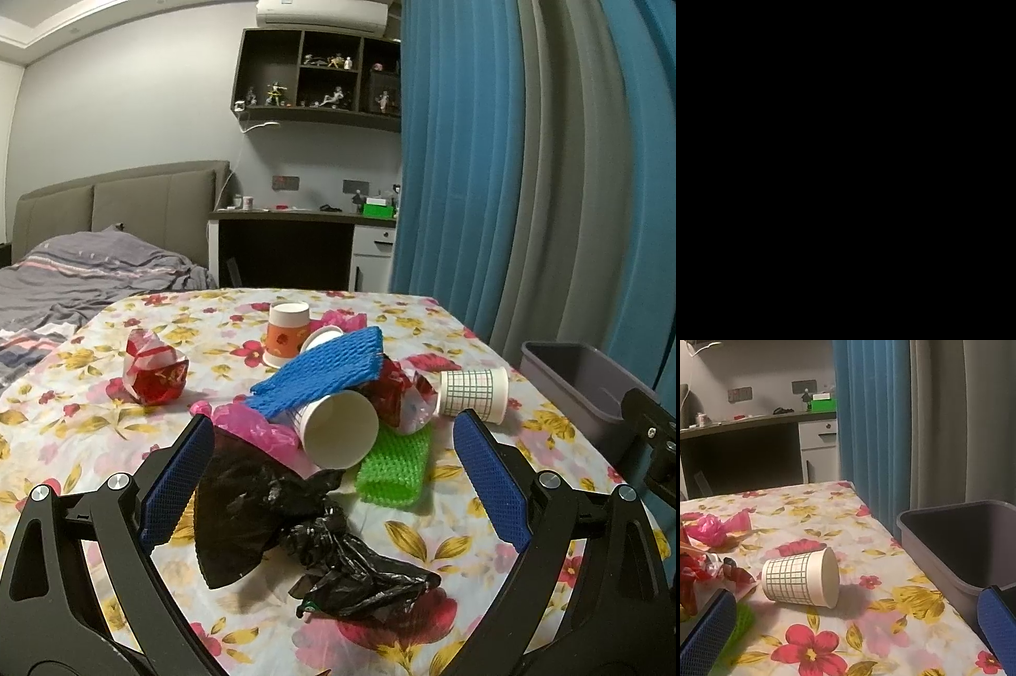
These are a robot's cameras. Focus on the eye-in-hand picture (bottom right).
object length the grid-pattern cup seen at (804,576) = 8.9 cm.
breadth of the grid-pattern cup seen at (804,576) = 5.7 cm.
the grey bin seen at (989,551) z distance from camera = 52.6 cm.
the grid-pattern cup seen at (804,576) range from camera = 30.1 cm.
